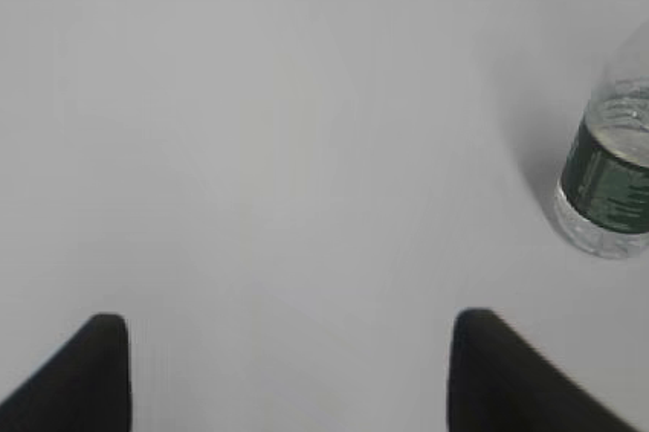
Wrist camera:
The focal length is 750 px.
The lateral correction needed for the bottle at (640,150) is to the right.
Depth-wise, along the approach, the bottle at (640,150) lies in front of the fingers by 23 centimetres.
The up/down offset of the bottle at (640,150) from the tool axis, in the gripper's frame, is 5 centimetres down.
